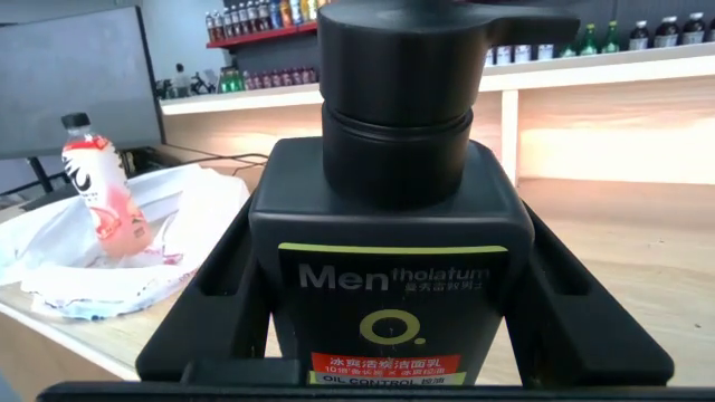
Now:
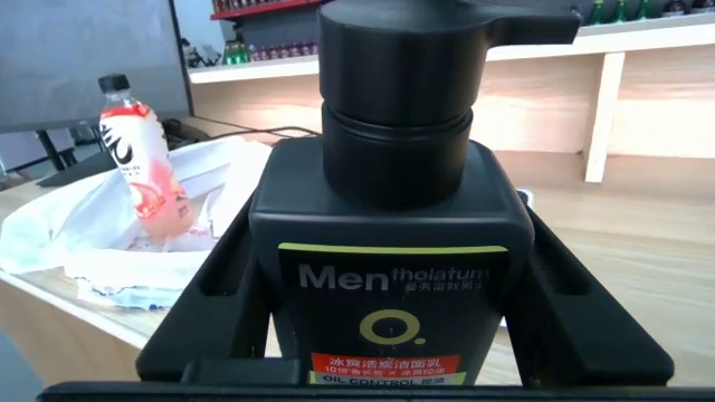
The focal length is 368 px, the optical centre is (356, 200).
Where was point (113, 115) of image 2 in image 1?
[72, 148]
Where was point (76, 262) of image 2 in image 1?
[35, 278]
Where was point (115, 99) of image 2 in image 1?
[76, 134]
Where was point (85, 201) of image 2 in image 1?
[51, 223]
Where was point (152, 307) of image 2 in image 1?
[94, 318]
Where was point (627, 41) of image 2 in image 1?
[519, 82]
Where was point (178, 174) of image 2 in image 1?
[136, 199]
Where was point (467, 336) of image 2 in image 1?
on the gripper
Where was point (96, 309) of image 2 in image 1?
[47, 321]
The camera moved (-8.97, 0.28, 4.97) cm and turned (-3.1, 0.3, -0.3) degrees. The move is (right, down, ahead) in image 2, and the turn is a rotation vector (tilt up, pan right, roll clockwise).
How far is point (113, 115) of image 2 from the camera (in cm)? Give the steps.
In image 1: (72, 148)
Lens distortion: small
Corrected for the turn = (72, 148) rotated by (3.1, -0.3, 0.3) degrees = (67, 126)
Shift in x = 67 - 113 = -46 px
Pixels from centre = 67 - 356 = -289 px
Depth = (focal length × move right - pixels from centre × move ahead) / shift = (368 × (-8.97) - (-289) × 4.97) / (-46) = (-3300.96 - (-1436.33)) / (-46) = -1864.63 / (-46) = 40.5 cm
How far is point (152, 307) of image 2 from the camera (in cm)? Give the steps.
In image 1: (94, 318)
Lens distortion: small
Corrected for the turn = (94, 318) rotated by (3.1, -0.3, 0.3) degrees = (95, 295)
Shift in x = 95 - 152 = -57 px
Pixels from centre = 95 - 356 = -261 px
Depth = (focal length × move right - pixels from centre × move ahead) / shift = (368 × (-8.97) - (-261) × 4.97) / (-57) = (-3300.96 - (-1297.17)) / (-57) = -2003.79 / (-57) = 35.2 cm
